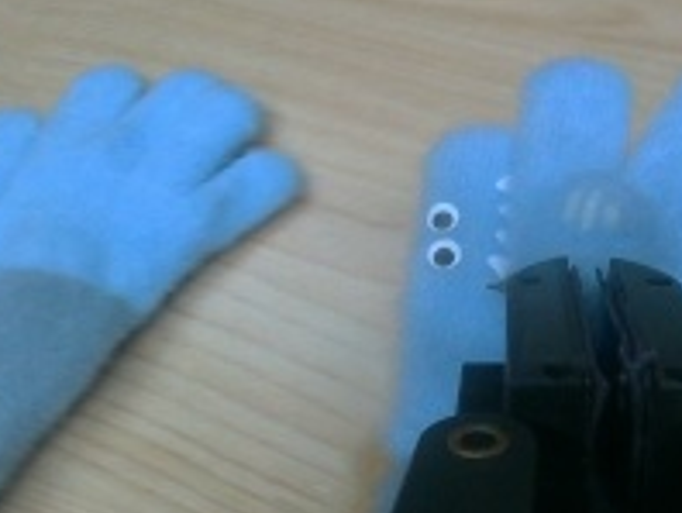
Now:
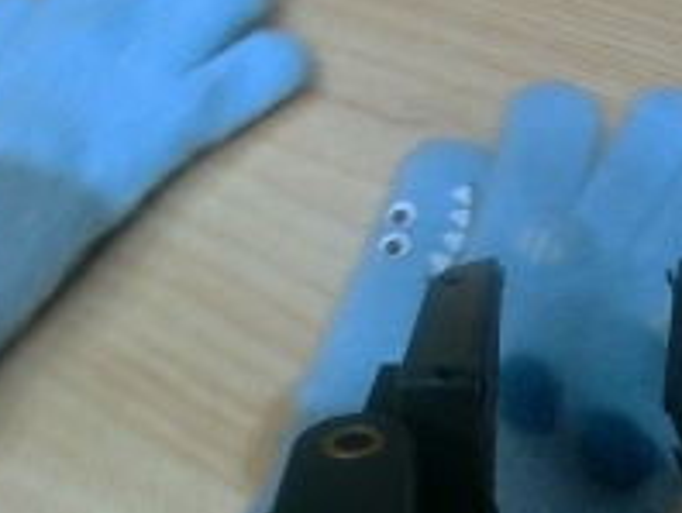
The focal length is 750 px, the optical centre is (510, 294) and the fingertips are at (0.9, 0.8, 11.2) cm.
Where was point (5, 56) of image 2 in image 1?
[18, 179]
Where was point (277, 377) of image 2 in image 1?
[295, 451]
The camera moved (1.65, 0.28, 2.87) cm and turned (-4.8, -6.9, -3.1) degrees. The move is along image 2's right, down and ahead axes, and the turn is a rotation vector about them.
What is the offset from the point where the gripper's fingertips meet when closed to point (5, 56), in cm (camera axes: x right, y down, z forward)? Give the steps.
Same point in image 1: (18, 179)
Lens distortion: small
Corrected for the turn = (18, 179) rotated by (4.8, 6.9, 3.1) degrees = (139, 101)
Disparity in x = 139 - 5 = 134 px
Pixels from centre = 139 - 510 = -371 px
Depth = (focal length * move right - pixels from centre * move ahead) / disparity = (750 * 1.65 - (-371) * 2.87) / 134 = (1237.5 - (-1064.77)) / 134 = 2302.27 / 134 = 17.2 cm
Right of the camera = (x - centre x) * depth / focal length = (5 - 510) * 17.2 / 750 = -11.6 cm
Down from the camera = (y - centre y) * depth / focal length = (56 - 294) * 17.2 / 750 = -5.5 cm
Offset = (right, down, depth) - fingertips = (-11.6, -5.5, 17.2) - (0.9, 0.8, 11.2) = (-12.5, -6.3, 6.0) cm
Is that point where the fingertips would close? no
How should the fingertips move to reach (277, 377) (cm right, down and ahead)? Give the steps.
Same point in image 1: (295, 451)
Lens distortion: small
Corrected for the turn = (295, 451) rotated by (4.8, 6.9, 3.1) degrees = (386, 374)
Disparity in x = 386 - 277 = 109 px
Pixels from centre = 386 - 510 = -124 px
Depth = (focal length * move right - pixels from centre * move ahead) / disparity = (750 * 1.65 - (-124) * 2.87) / 109 = (1237.5 - (-355.88)) / 109 = 1593.38 / 109 = 14.6 cm
Right of the camera = (x - centre x) * depth / focal length = (277 - 510) * 14.6 / 750 = -4.5 cm
Down from the camera = (y - centre y) * depth / focal length = (377 - 294) * 14.6 / 750 = 1.6 cm
Offset = (right, down, depth) - fingertips = (-4.5, 1.6, 14.6) - (0.9, 0.8, 11.2) = (-5.4, 0.8, 3.4) cm
Is that point where the fingertips would close? no
